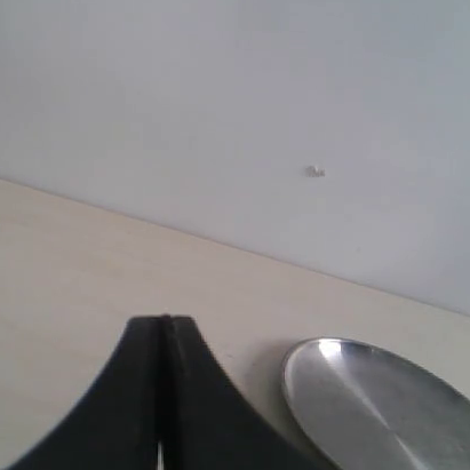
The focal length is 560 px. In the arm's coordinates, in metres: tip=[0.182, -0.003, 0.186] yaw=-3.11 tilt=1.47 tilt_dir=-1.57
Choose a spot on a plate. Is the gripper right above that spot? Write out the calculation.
Plate: pixel (401, 432)
Going straight down, the gripper lands: below the image
Error right in the image ~ 0.267 m
Error up in the image ~ 0.239 m
Image right, in the arm's axes = (cos(yaw), sin(yaw)) = (cos(-3.11), sin(-3.11)) = (-1.000, -0.032)
Image up, in the arm's axes = (-sin(yaw), cos(yaw)) = (0.032, -1.000)
Move = error right * image right + error up * image up = 0.267 * (-1.000, -0.032) + 0.239 * (0.032, -1.000) = (-0.259, -0.248) m
Goal = tip + move = (0.182, -0.003) + (-0.259, -0.248) = (-0.077, -0.251) m
Distance to move = sqrt((-0.259)**2 + (-0.248)**2) = 0.359 m
Lined up (within 0.02 m)? 0.359 >= 0.02, so no
